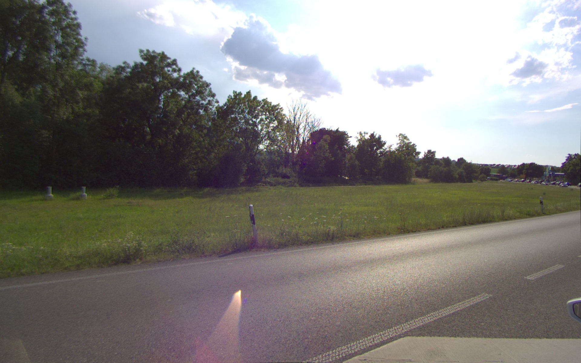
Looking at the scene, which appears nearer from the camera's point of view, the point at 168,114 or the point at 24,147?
the point at 24,147

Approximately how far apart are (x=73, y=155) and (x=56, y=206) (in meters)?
14.0

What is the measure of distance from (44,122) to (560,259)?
35.1 meters

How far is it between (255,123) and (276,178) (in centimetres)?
868

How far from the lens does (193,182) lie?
1446 inches

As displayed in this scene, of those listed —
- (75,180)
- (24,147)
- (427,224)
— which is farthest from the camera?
(75,180)

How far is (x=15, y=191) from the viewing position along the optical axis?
22318 millimetres

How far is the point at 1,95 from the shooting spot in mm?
25919

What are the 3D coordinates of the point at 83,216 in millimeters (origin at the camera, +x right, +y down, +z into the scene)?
(-9224, 1373, 13158)

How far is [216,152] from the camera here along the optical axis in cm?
4193

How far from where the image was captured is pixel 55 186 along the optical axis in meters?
27.0

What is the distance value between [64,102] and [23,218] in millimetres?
30338

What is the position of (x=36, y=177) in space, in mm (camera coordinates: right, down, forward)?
(-22887, -571, 26593)

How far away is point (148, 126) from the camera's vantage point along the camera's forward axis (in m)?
36.6

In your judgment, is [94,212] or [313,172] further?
[313,172]

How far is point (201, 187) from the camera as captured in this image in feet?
107

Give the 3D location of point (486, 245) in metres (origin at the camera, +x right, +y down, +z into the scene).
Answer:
(4.89, 1.51, 7.54)

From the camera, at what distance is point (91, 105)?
119 feet

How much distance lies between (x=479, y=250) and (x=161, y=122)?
36.2m

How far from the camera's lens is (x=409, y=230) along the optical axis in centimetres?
988

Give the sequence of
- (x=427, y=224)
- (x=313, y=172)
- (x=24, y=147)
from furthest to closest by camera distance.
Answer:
1. (x=313, y=172)
2. (x=24, y=147)
3. (x=427, y=224)

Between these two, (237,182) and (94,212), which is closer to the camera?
(94,212)

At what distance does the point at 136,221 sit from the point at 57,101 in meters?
33.6
